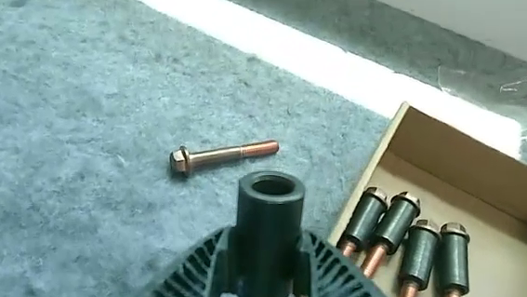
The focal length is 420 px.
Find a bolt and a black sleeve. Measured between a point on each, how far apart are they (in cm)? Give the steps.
Bolt: at (223, 155), depth ~ 28.1 cm
Black sleeve: at (269, 233), depth ~ 11.7 cm
Offset across the image ~ 4.5 cm
Depth offset = 28.1 - 11.7 = 16.4 cm
Distance = sqrt(offset across the image**2 + depth offset**2) = sqrt(4.5**2 + 16.4**2) = 17.0 cm
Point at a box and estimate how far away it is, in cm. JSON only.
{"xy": [509, 188], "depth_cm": 29.6}
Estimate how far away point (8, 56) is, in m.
0.302
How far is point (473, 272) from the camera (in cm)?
27.6
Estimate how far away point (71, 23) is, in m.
0.335
